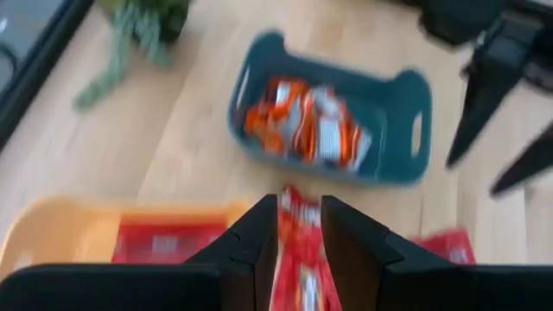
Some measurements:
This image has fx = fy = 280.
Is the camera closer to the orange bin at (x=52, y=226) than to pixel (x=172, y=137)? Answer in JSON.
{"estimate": true}
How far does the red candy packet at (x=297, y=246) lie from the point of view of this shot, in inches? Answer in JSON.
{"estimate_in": 11.9}
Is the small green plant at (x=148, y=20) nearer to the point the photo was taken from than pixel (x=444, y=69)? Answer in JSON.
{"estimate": true}
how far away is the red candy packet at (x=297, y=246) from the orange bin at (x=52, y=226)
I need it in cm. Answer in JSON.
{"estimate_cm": 23.0}
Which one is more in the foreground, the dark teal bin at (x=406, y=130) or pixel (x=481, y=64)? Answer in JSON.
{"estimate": "pixel (x=481, y=64)"}
